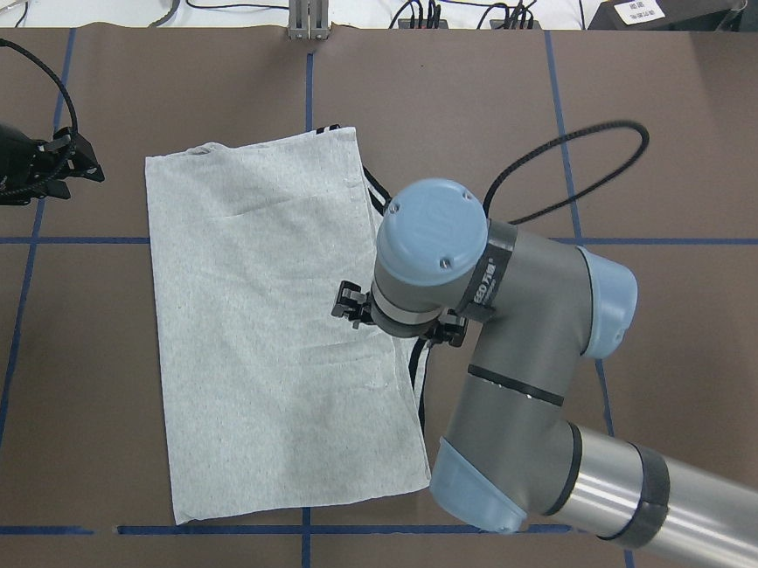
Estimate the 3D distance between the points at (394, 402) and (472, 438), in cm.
34.1
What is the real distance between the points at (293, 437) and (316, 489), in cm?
7.3
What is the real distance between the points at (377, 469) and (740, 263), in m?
0.618
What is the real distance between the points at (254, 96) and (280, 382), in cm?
47.8
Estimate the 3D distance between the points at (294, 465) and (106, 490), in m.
0.238
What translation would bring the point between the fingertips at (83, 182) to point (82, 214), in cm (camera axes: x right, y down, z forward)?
-6.6, 1.2, 16.4
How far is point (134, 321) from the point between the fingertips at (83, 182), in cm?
20.5
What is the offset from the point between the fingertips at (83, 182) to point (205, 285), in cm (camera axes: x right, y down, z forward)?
12.5, 11.9, 12.3
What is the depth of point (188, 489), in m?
0.760
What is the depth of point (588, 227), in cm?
91.0
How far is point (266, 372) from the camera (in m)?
0.818
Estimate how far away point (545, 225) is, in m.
0.912
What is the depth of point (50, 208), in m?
0.912
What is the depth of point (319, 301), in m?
0.860
